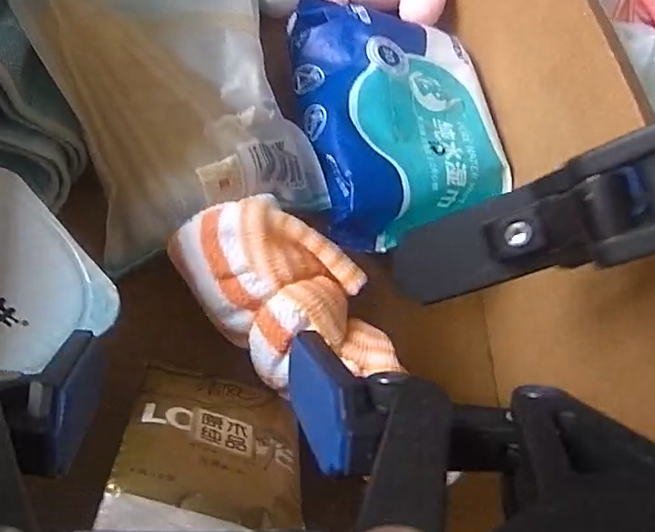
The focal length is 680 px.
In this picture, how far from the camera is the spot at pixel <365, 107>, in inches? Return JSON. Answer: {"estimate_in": 10.5}
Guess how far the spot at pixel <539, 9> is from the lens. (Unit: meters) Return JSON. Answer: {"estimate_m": 0.274}
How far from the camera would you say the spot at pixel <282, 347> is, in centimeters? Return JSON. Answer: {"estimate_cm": 20.9}
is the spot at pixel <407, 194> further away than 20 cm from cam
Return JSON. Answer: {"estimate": true}
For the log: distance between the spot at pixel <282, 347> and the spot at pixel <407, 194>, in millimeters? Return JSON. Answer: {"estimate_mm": 83}
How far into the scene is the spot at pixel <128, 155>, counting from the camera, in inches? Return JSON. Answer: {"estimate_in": 9.1}
